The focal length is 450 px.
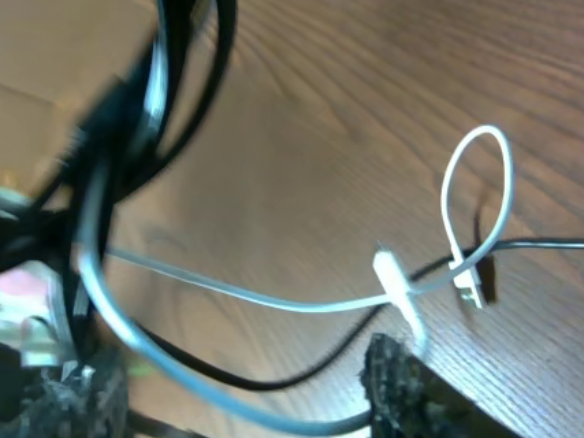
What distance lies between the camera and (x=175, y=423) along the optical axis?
41.2 centimetres

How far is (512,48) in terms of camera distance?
269 mm

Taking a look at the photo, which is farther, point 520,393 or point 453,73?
point 453,73

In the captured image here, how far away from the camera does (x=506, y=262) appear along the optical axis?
0.248m

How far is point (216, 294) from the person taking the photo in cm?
40.6

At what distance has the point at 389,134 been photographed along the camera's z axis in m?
0.314

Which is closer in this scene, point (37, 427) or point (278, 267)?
point (37, 427)

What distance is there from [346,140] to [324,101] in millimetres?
44

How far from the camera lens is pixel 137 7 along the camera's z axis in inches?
26.43

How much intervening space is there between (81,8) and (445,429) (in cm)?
91.5

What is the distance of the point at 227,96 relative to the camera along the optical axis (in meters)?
0.453

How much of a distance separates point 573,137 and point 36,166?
3.149ft

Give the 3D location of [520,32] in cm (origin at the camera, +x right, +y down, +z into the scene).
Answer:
(12.7, -10.5, 26.7)

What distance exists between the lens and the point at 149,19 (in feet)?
2.063

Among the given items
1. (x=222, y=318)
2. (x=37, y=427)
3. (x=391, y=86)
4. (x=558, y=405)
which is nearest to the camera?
(x=37, y=427)

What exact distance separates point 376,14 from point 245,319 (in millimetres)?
261

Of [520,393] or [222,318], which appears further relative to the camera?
[222,318]

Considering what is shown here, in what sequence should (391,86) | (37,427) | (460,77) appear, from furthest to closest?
(391,86)
(460,77)
(37,427)

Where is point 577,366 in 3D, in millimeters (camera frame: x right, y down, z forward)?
(130, 68, 220)

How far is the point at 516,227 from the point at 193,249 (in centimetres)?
29.5

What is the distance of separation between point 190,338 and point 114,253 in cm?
21.5

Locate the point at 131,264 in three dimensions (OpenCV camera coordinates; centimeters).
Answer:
(-19.9, 5.7, 53.1)

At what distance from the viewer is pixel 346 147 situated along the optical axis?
336 millimetres
